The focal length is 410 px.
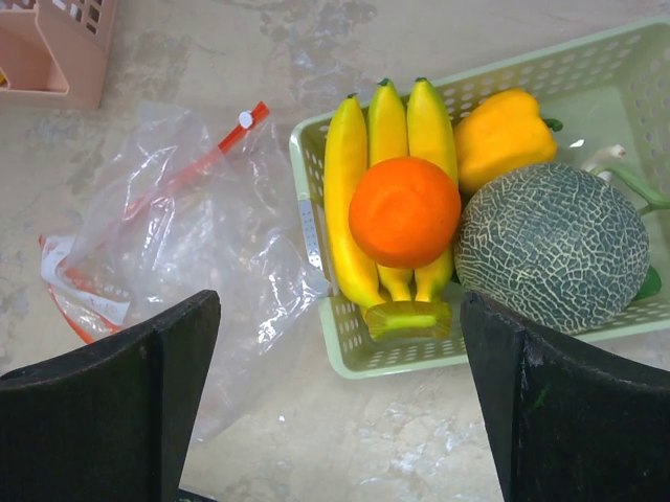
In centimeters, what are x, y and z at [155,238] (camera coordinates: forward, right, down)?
(45.0, -20.5, -1.9)

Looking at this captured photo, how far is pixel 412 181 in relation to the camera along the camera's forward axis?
0.850 feet

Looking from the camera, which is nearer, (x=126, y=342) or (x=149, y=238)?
(x=126, y=342)

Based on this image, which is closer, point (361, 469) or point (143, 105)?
point (361, 469)

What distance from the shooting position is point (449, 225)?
264 mm

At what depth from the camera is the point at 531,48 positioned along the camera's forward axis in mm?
380

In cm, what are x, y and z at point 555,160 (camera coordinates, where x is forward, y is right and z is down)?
(36.4, 19.1, -8.6)

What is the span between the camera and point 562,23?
37.6cm

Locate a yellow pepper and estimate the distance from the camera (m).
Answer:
(503, 131), 0.312 m

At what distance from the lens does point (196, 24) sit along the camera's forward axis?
0.462 meters

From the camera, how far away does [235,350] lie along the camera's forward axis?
41.9cm

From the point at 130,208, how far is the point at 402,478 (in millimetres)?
401

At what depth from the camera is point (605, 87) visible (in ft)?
1.163

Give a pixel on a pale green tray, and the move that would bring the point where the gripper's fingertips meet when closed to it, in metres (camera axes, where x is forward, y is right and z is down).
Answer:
(345, 361), offset (0.165, 0.004, 0.064)

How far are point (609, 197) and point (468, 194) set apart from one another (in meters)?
0.113

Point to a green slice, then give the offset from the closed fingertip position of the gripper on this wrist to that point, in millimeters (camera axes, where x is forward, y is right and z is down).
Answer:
(408, 317), offset (106, 43, 22)

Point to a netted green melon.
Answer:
(553, 246)

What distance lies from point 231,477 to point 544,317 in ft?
1.112

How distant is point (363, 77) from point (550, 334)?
14.64 inches

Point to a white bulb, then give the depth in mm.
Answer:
(609, 159), 321 mm

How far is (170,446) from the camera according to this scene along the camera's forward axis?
108mm

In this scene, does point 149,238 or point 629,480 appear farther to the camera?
point 149,238
